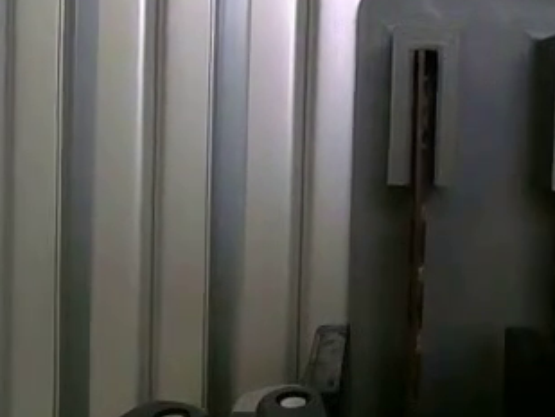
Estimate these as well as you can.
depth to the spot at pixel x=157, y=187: 7.6 inches
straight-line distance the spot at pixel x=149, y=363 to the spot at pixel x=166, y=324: 0.5 inches
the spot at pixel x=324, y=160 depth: 7.2 inches
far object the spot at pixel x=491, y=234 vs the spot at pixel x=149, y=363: The spot at pixel x=149, y=363
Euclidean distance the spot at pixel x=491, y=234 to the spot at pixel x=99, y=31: 4.5 inches
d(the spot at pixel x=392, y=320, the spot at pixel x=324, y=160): 1.7 inches
